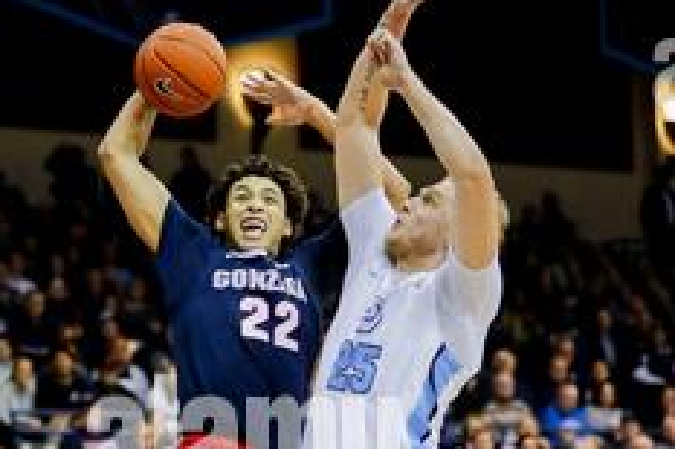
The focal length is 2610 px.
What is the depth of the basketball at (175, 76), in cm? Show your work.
Endpoints: (180, 21), (180, 119)
Real size ≈ 30.6 cm
Apparent size = 119 − 21 = 98 px
Distance = focal length × real size ÷ apparent size = 2610 × 30.6 ÷ 98 = 815.0 cm
